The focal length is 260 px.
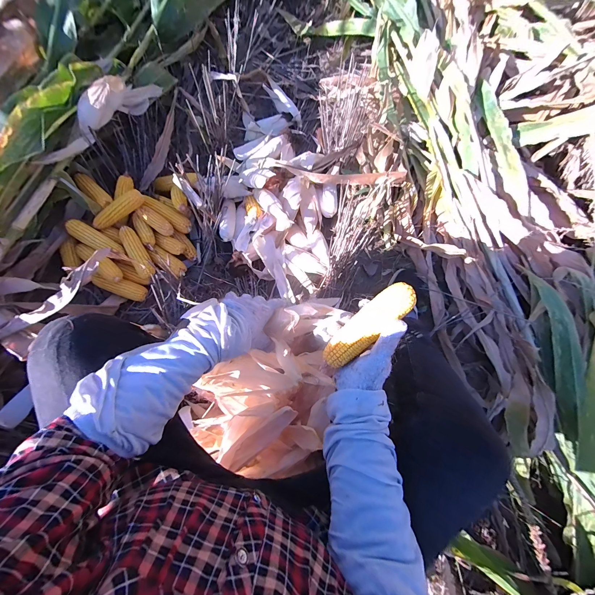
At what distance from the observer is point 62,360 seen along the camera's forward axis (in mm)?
341

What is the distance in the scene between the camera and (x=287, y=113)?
3.397 ft

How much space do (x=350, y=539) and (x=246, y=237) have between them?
79.2 centimetres

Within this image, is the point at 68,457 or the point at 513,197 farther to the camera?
the point at 513,197

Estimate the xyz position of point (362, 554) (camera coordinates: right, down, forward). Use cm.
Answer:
(7.7, 30.2, 30.5)

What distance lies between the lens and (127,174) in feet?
2.690

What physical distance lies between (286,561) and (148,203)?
90.4 cm

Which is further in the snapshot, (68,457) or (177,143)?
(177,143)

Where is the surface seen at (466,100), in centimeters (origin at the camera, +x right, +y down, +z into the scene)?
(52.5, -61.2, 80.3)

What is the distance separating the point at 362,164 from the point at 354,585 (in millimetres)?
923

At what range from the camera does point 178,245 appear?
0.844 m

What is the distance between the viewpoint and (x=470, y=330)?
0.679 metres

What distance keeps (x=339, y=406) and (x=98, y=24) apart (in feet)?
4.518

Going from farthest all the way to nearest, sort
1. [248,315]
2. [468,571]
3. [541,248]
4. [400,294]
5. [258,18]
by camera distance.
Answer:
[258,18]
[541,248]
[468,571]
[248,315]
[400,294]

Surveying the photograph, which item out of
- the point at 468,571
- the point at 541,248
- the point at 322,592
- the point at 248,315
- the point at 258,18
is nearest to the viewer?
the point at 322,592

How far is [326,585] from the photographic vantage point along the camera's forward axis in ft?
0.845

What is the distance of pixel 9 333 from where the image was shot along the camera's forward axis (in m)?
0.559

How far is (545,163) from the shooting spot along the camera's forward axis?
963 mm

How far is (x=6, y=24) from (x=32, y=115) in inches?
16.42

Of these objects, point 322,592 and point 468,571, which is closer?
point 322,592

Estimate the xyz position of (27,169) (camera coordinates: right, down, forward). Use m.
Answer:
(-0.683, -0.324, 0.655)

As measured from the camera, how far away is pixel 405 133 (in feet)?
2.923

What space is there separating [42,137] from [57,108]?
89 mm
